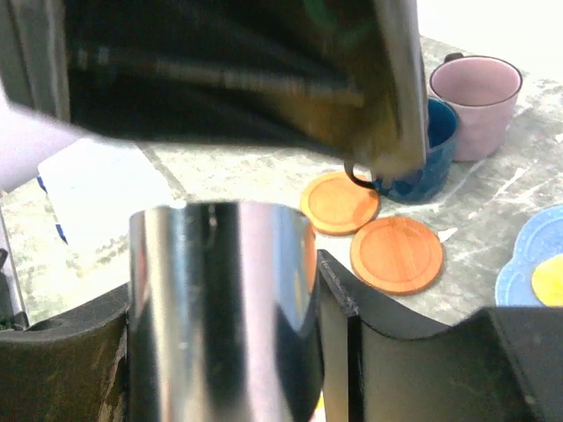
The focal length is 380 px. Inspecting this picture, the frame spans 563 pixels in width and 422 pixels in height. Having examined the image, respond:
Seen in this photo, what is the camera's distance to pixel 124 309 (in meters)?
0.085

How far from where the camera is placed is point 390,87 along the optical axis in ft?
0.225

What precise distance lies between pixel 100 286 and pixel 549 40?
0.637m

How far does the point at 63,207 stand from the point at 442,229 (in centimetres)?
45.9

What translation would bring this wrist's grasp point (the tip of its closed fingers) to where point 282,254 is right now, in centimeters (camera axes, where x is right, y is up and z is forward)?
(1.1, 0.8, -6.2)

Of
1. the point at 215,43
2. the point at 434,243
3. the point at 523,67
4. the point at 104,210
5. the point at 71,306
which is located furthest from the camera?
the point at 523,67

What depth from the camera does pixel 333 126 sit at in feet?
0.275

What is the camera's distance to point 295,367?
84 millimetres

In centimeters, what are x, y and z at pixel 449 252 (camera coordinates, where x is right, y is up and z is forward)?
(16.8, -4.2, 38.8)

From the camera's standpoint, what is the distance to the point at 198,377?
0.076 meters

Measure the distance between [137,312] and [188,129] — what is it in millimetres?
41

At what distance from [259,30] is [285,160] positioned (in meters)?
0.454

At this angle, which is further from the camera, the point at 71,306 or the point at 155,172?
the point at 155,172

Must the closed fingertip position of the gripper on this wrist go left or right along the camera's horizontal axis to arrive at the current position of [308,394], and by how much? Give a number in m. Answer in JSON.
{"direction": "right", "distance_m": 0.017}

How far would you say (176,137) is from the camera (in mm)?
75

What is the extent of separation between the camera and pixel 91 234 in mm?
446

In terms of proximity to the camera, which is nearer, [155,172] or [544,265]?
[544,265]

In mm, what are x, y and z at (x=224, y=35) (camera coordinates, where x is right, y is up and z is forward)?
(-9, 29, 61)

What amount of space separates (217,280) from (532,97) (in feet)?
1.838

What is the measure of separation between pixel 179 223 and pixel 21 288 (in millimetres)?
500

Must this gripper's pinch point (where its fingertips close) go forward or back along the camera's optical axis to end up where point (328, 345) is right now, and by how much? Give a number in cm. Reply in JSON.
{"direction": "back", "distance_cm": 5.1}

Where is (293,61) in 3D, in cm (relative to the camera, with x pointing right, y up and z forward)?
(0.2, 2.6, 6.6)

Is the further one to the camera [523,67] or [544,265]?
[523,67]

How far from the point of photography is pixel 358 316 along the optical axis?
0.265 feet

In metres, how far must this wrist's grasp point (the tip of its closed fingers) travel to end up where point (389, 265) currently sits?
0.266

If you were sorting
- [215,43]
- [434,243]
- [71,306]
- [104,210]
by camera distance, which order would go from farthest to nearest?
[104,210] → [71,306] → [434,243] → [215,43]

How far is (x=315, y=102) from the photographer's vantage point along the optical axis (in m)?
0.078
